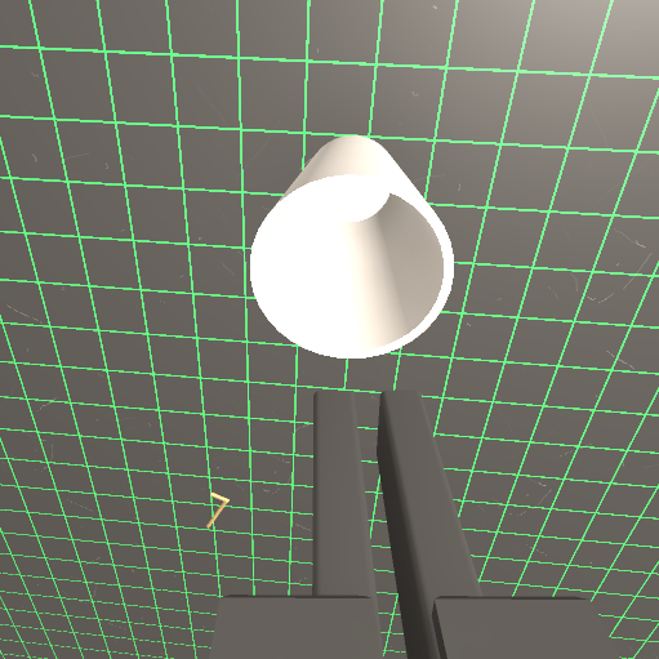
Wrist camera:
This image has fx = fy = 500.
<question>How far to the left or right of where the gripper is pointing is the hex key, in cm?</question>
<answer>left by 8.4</answer>
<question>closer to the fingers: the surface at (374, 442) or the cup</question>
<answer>cup</answer>
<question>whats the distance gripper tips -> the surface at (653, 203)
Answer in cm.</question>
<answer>22.8</answer>
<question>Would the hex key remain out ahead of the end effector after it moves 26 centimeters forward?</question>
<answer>No</answer>
